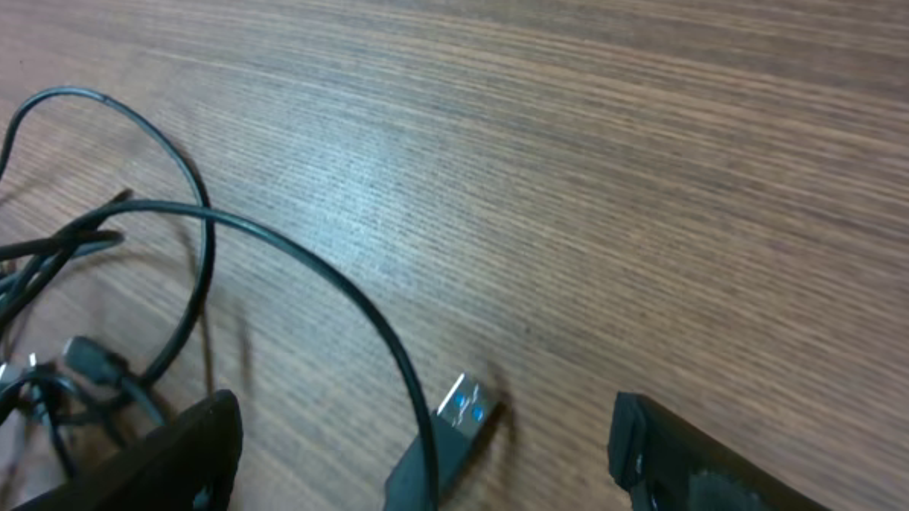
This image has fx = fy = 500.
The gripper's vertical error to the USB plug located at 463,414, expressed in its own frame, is 3.0 cm down.
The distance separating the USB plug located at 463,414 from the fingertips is 4.4 cm.
